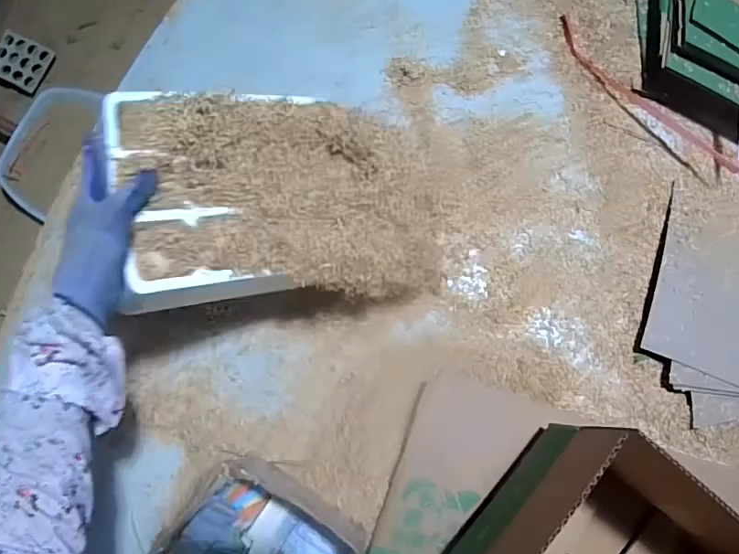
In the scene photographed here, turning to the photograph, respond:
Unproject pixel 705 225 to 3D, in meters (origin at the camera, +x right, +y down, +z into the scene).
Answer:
(0.419, -0.072, 0.612)

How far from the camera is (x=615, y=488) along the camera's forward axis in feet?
1.658

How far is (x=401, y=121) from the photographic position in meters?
0.665

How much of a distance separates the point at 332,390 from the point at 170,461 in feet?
0.663

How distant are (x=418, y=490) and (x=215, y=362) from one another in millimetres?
261

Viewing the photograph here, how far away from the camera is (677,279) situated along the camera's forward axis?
0.593m

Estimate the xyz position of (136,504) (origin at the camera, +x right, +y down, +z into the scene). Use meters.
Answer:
(-0.271, 0.253, 0.564)

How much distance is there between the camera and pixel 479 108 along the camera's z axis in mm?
678

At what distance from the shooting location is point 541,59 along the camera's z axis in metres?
0.693

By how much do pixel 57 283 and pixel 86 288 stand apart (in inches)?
1.05

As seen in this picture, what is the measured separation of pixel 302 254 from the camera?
48.3 cm

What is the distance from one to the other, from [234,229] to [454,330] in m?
0.271

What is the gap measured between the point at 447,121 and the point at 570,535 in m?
0.498

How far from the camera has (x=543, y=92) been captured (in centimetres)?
68.2

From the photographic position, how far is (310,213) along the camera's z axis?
0.500 meters

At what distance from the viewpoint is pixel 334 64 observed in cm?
68.4

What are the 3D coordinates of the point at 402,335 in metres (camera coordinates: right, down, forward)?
(0.035, 0.063, 0.603)
